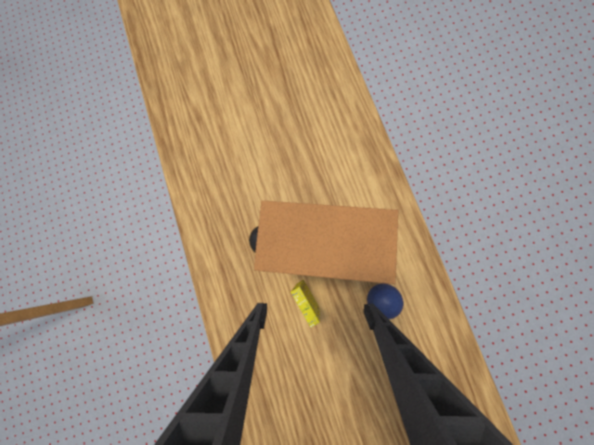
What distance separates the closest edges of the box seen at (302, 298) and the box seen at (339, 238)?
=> 0.03 metres
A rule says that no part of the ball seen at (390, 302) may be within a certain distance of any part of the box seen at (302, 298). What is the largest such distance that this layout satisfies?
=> 0.09 metres
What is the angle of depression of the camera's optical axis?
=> 81°
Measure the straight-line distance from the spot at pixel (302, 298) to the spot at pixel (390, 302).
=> 0.16 metres
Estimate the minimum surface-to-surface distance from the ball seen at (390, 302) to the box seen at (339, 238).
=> 0.04 metres
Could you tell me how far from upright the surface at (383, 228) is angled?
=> 90°
